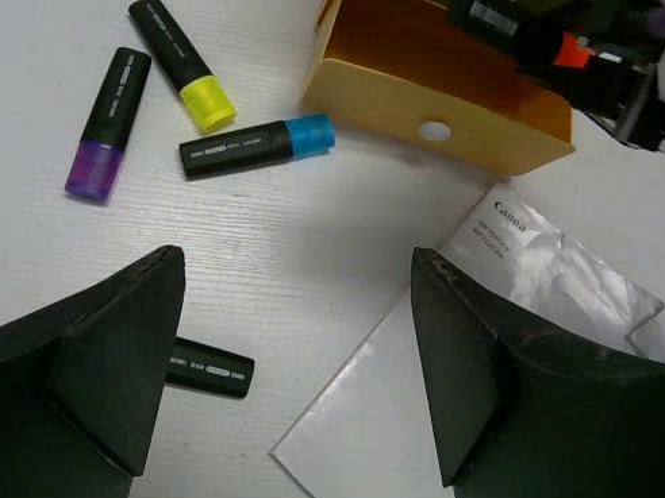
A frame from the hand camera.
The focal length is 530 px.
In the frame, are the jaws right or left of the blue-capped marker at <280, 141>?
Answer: right
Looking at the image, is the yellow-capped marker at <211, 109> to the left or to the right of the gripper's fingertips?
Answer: left
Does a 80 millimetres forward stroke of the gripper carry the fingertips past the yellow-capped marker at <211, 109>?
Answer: no
